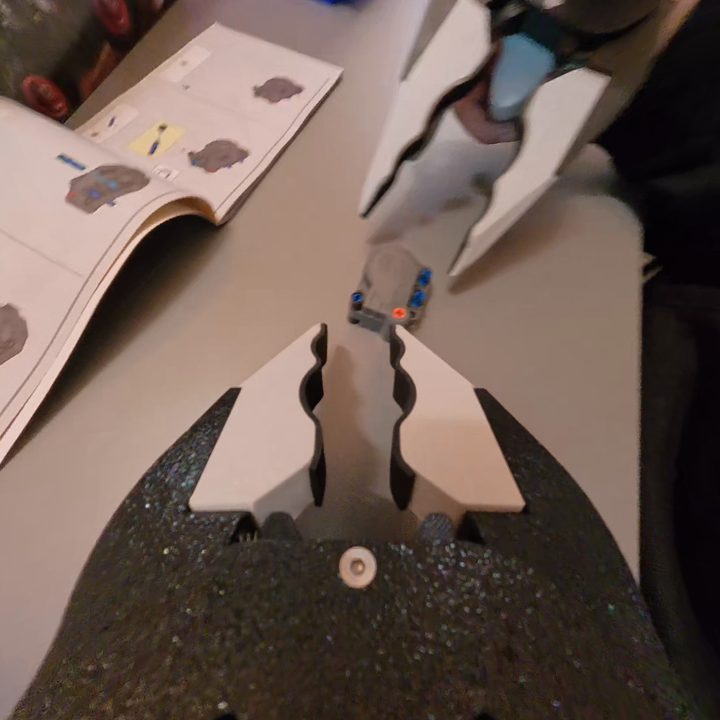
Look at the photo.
Input: what is distance of the spot at pixel (203, 519) to the camera
A) 60 mm
B) 112 mm
Output: A
Input: What's the depth of the spot at pixel (649, 394) in this frame?
A) 196 mm
B) 416 mm
Output: A
Input: Which of the spot at pixel (431, 387) and the spot at pixel (653, 26) is the camera farther from?
A) the spot at pixel (653, 26)
B) the spot at pixel (431, 387)
Output: A
Input: What's the depth of the spot at pixel (573, 5) in this frame?
A) 128 mm
B) 68 mm
C) 240 mm
Output: A
Input: What distance is the spot at pixel (277, 64) from the camera at?
A) 264 mm
B) 138 mm
Output: A
Input: Depth reading at the spot at pixel (612, 308)?
A) 210 mm
B) 123 mm
Output: A
